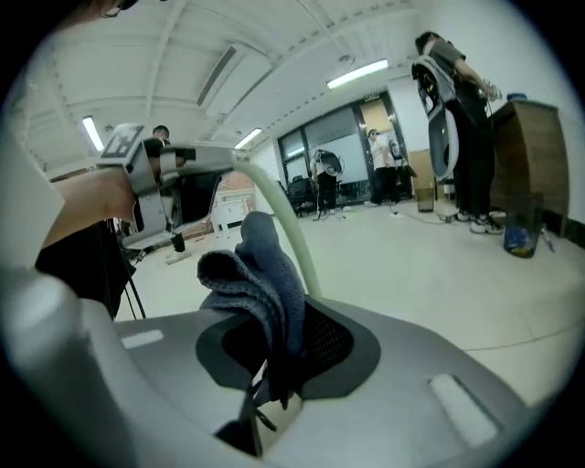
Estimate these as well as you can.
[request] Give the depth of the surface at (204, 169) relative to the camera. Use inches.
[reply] It's about 6.1 in away.
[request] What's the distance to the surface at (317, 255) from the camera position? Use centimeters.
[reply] Close to 79.7 cm.
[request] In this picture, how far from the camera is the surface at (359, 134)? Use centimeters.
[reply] 283.5 cm from the camera.
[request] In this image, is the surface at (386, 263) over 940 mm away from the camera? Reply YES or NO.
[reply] NO
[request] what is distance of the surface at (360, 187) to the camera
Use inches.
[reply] 126.2 in.
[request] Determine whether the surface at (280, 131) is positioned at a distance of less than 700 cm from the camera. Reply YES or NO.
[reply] YES
